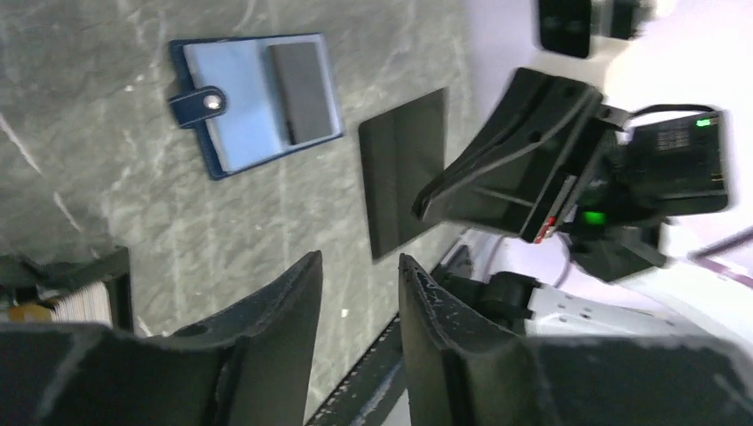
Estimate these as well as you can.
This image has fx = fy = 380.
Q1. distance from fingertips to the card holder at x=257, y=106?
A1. Close to 22.5 centimetres.

